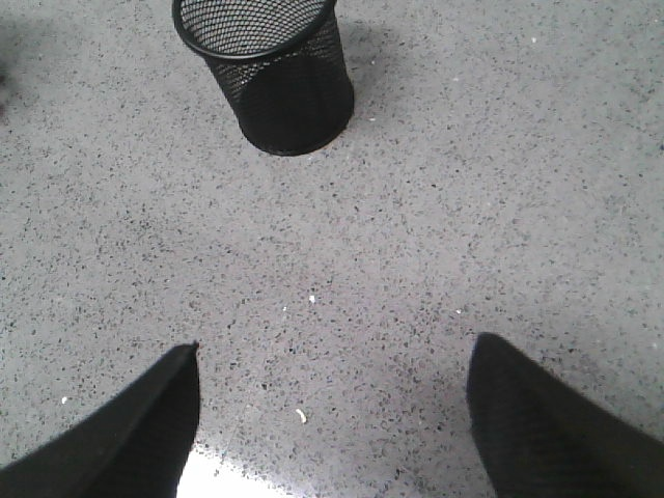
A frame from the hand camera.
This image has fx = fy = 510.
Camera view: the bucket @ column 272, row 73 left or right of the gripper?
left
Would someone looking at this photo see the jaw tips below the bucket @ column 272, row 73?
yes
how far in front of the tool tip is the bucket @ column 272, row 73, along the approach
around 18.0 centimeters
